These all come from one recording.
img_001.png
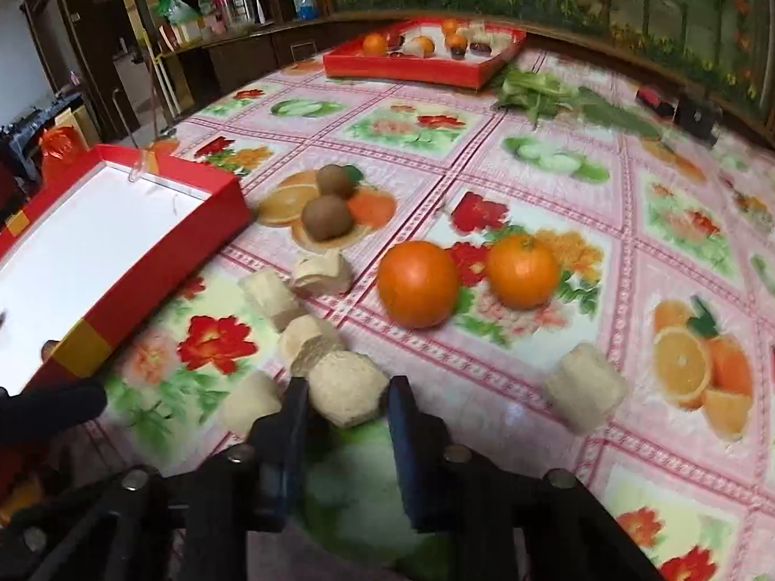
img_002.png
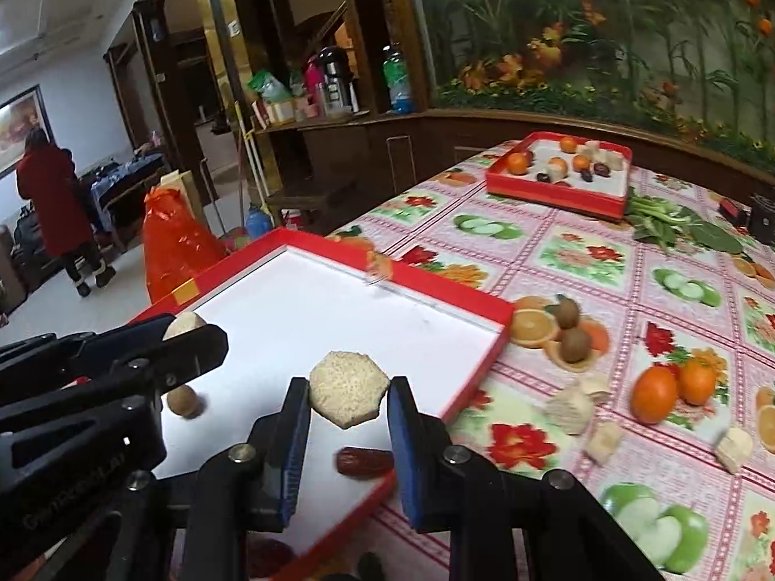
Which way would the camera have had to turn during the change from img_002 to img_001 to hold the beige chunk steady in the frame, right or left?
right
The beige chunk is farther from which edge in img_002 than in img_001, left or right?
right
